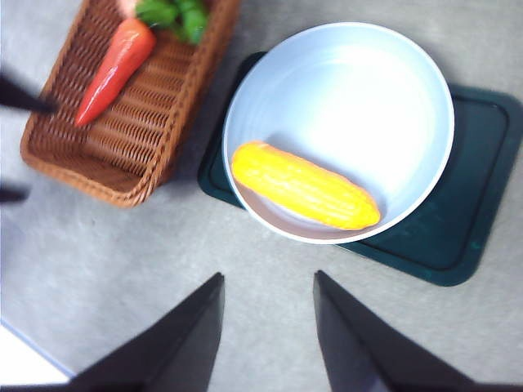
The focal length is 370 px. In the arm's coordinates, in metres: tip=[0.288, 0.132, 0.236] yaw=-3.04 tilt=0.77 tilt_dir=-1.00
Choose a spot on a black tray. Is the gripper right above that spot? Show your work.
Black tray: at (436, 245)
Where the gripper would land: (368, 300)
Gap right in the picture ≈ 0.057 m
Gap up in the picture ≈ 0.042 m
Picture right, in the arm's axes = (cos(yaw), sin(yaw)) = (cos(-3.04), sin(-3.04)) = (-0.995, -0.101)
Picture up, in the arm's axes = (-sin(yaw), cos(yaw)) = (0.101, -0.995)
Move = gap right × picture right + gap up × picture up = 0.057 × (-0.995, -0.101) + 0.042 × (0.101, -0.995) = (-0.052, -0.048) m
New position = tip + move = (0.288, 0.132) + (-0.052, -0.048) = (0.236, 0.084) m
Distance to move = √((-0.052)² + (-0.048)²) = 0.071 m
Lined up (within 0.02 m)? 0.071 ≥ 0.02, so no
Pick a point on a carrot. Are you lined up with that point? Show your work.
Carrot: at (133, 41)
Where the gripper would land: (368, 300)
Gap right in the picture ≈ -0.219 m
Gap up in the picture ≈ 0.268 m
Picture right, in the arm's axes = (cos(yaw), sin(yaw)) = (cos(-3.04), sin(-3.04)) = (-0.995, -0.101)
Picture up, in the arm's axes = (-sin(yaw), cos(yaw)) = (0.101, -0.995)
Move = gap right × picture right + gap up × picture up = -0.219 × (-0.995, -0.101) + 0.268 × (0.101, -0.995) = (0.245, -0.245) m
New position = tip + move = (0.288, 0.132) + (0.245, -0.245) = (0.533, -0.113) m
Distance to move = √(0.245² + (-0.245)²) = 0.346 m
Lined up (within 0.02 m)? 0.346 ≥ 0.02, so no
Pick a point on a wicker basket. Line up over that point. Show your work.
Wicker basket: at (117, 158)
Where the gripper would land: (368, 300)
Gap right in the picture ≈ -0.262 m
Gap up in the picture ≈ 0.152 m
Picture right, in the arm's axes = (cos(yaw), sin(yaw)) = (cos(-3.04), sin(-3.04)) = (-0.995, -0.101)
Picture up, in the arm's axes = (-sin(yaw), cos(yaw)) = (0.101, -0.995)
Move = gap right × picture right + gap up × picture up = -0.262 × (-0.995, -0.101) + 0.152 × (0.101, -0.995) = (0.276, -0.125) m
New position = tip + move = (0.288, 0.132) + (0.276, -0.125) = (0.564, 0.007) m
Distance to move = √(0.276² + (-0.125)²) = 0.303 m
Lined up already (within 0.02 m)? 0.303 ≥ 0.02, so no
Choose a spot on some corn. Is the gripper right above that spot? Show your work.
Corn: at (315, 192)
Where the gripper would land: (368, 300)
Gap right in the picture ≈ -0.028 m
Gap up in the picture ≈ 0.082 m
Picture right, in the arm's axes = (cos(yaw), sin(yaw)) = (cos(-3.04), sin(-3.04)) = (-0.995, -0.101)
Picture up, in the arm's axes = (-sin(yaw), cos(yaw)) = (0.101, -0.995)
Move = gap right × picture right + gap up × picture up = -0.028 × (-0.995, -0.101) + 0.082 × (0.101, -0.995) = (0.036, -0.079) m
New position = tip + move = (0.288, 0.132) + (0.036, -0.079) = (0.324, 0.053) m
Distance to move = √(0.036² + (-0.079)²) = 0.087 m
Lined up (within 0.02 m)? 0.087 ≥ 0.02, so no
